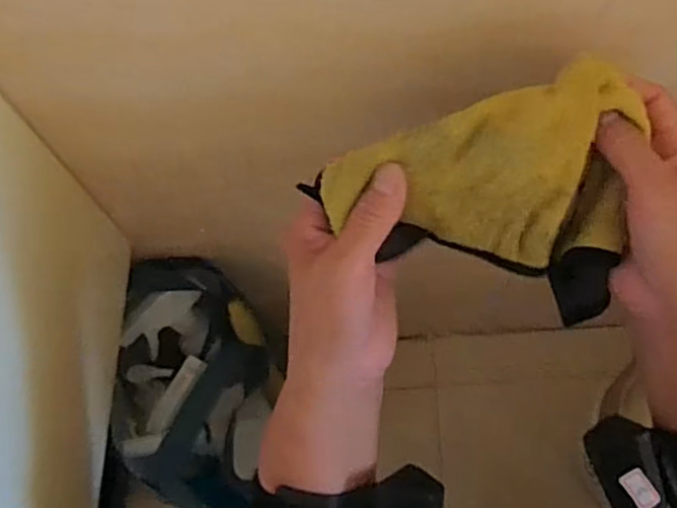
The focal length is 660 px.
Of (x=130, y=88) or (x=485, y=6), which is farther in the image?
(x=130, y=88)

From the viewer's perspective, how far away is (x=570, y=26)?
0.356m

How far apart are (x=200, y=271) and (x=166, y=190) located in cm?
13.6

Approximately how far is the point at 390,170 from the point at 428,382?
51.2cm

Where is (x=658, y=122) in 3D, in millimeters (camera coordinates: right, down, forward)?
(173, -72, 339)

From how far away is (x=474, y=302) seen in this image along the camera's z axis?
2.564ft

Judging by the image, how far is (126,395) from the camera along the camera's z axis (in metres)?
0.647

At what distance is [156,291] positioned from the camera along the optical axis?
2.072ft

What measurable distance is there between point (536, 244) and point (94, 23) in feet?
0.858

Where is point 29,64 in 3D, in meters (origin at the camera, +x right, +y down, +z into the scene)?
(-0.169, -0.105, 0.393)

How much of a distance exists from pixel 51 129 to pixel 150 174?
75 mm

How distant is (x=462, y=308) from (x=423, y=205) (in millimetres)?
474

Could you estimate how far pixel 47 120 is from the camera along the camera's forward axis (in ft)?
1.445

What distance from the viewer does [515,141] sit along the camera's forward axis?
0.312 meters

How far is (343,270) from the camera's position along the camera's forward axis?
327 millimetres

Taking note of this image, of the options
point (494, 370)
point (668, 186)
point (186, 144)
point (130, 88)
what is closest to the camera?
point (668, 186)

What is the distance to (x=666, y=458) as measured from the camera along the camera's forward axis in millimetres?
347

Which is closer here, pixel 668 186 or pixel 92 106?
pixel 668 186

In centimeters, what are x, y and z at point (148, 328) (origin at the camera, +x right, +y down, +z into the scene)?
(-17.1, 6.8, 63.4)

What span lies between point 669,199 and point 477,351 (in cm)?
49.0

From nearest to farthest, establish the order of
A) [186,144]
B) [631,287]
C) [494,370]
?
[631,287]
[186,144]
[494,370]

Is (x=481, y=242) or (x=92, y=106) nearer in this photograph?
(x=481, y=242)

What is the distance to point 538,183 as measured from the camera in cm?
32.5
